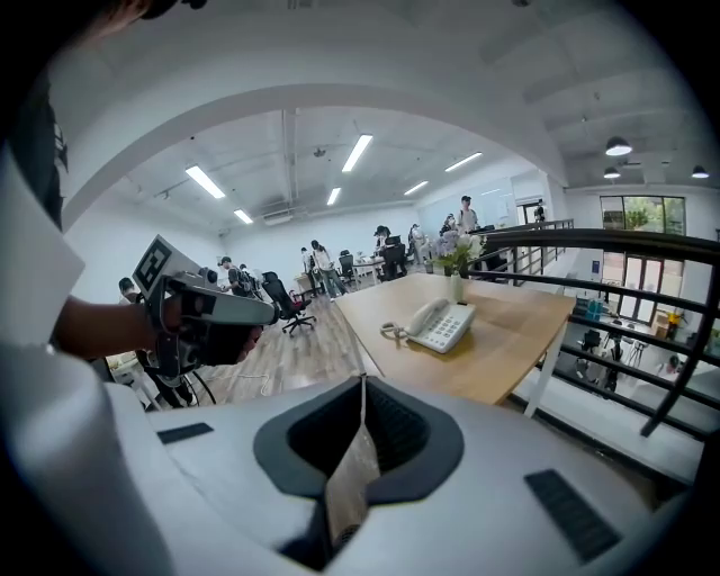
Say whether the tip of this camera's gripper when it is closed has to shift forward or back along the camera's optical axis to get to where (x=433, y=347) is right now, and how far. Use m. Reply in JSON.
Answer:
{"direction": "forward", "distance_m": 0.340}

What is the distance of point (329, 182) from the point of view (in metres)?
4.46

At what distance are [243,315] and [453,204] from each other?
6.23 metres

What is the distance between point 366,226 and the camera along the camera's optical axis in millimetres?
5725

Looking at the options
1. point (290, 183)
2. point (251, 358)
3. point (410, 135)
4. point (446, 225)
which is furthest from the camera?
point (446, 225)

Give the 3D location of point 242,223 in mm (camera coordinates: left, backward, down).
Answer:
(4168, -4964, -2363)

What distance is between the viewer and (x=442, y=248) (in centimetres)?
62.6

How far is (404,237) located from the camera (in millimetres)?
5915

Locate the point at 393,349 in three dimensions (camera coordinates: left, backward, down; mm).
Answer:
(-97, -519, 184)

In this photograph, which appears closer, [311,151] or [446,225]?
[311,151]

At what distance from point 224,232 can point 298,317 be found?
4576 millimetres

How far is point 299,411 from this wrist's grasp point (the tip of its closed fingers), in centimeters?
4.6

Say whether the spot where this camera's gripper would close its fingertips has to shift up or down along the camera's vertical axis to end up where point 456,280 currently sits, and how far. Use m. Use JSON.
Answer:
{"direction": "up", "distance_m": 0.100}

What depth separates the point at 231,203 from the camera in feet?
12.06

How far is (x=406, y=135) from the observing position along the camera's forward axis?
283.6 centimetres

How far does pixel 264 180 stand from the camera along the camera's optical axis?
134.58 inches

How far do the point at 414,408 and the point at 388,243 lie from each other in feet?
10.42

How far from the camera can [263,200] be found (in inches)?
170.93

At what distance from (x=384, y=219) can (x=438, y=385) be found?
618.2cm

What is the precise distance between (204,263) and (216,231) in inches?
63.04

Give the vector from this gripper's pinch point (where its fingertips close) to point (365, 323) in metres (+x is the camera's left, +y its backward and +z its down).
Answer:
(-0.018, -0.653, 0.092)

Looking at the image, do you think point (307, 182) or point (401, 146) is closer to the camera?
point (401, 146)

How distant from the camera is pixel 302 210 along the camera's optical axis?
5259 mm

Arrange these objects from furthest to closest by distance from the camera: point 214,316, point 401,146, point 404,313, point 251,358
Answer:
point 401,146, point 251,358, point 404,313, point 214,316

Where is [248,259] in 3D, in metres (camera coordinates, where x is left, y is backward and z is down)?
(3.871, -5.078, -1.084)

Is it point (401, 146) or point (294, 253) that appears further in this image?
point (294, 253)

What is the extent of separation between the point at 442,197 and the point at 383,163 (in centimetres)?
249.9
